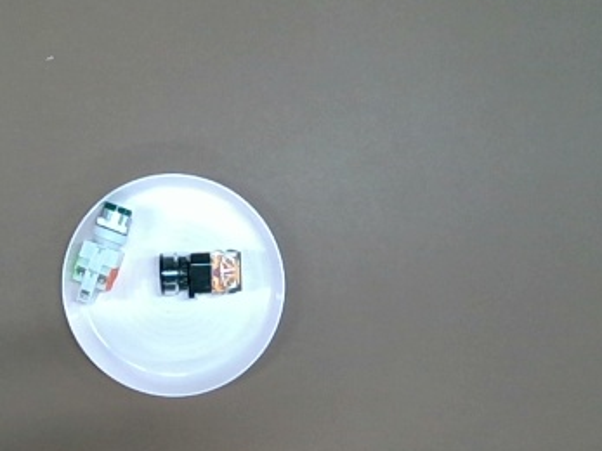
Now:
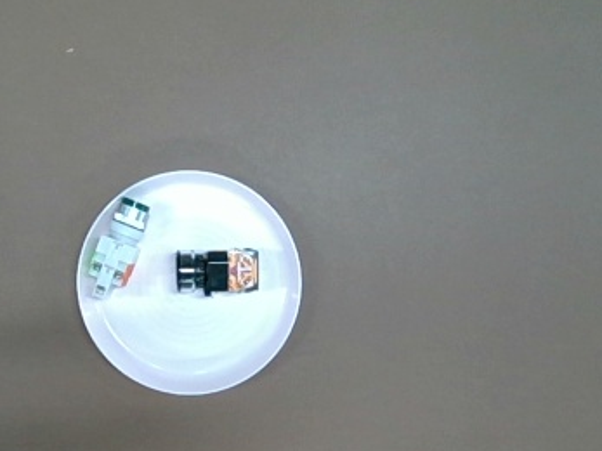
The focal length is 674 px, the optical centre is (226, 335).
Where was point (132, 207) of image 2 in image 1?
[114, 211]
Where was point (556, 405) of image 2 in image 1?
[544, 398]
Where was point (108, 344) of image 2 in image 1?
[95, 348]
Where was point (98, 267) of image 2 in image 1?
[81, 272]
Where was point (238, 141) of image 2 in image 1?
[218, 143]
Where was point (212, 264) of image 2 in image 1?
[195, 266]
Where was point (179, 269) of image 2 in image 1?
[162, 272]
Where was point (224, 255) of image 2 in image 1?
[207, 257]
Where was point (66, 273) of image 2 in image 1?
[52, 278]
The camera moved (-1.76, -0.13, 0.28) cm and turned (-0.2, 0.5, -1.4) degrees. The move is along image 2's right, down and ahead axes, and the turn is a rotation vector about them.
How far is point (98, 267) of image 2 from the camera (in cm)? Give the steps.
In image 1: (81, 272)
Lens distortion: small
Corrected for the turn = (81, 272) rotated by (0.2, -0.5, 1.4) degrees = (76, 266)
Disparity in x = 76 - 98 = -22 px
Pixels from centre = 76 - 226 = -150 px
Depth = (focal length · move right - pixels from centre · move ahead) / disparity = (674 · (-1.76) - (-150) · 0.28) / (-22) = (-1186.24 - (-42)) / (-22) = -1144.24 / (-22) = 52.0 cm
